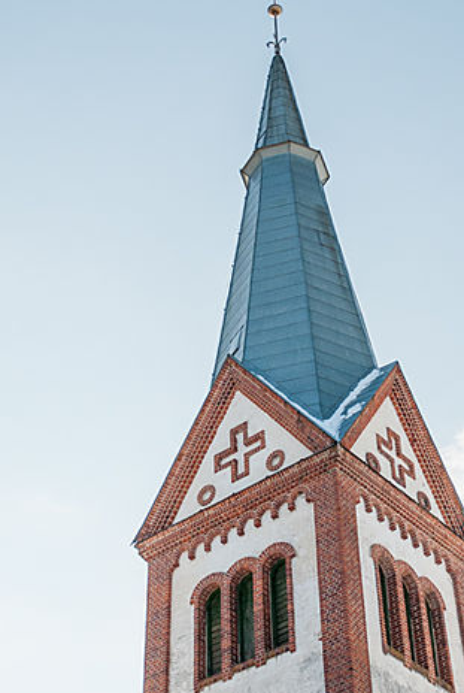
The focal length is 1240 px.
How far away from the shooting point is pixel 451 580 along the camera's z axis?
24.1 m

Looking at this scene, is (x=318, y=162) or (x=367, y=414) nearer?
(x=367, y=414)

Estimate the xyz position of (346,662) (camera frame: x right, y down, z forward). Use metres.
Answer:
(1.82, 4.98, 19.59)

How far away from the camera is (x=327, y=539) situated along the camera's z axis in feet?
70.1

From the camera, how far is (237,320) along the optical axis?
27.6 meters

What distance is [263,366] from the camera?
84.5 feet

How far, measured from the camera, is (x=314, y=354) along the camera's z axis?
25506 millimetres

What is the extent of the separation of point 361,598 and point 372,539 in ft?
5.36

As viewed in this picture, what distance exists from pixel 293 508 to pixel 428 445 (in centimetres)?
455

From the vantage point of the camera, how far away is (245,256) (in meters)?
29.3

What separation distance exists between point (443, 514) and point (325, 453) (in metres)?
4.10

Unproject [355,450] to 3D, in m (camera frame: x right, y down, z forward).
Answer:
(2.33, 1.95, 23.26)

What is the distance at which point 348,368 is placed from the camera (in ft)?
85.1

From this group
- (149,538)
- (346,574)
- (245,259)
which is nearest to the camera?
(346,574)

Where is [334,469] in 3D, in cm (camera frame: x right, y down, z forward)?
(185, 221, 2217)

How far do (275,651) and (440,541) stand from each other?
4.95 m

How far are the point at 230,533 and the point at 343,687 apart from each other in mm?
4621

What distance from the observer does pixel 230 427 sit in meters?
25.0

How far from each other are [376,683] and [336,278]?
10.9 m

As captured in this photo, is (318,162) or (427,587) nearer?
(427,587)

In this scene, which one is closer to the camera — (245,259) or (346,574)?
(346,574)

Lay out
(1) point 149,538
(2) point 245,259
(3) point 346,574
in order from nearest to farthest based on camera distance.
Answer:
(3) point 346,574, (1) point 149,538, (2) point 245,259

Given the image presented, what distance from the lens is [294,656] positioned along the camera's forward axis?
20436 mm
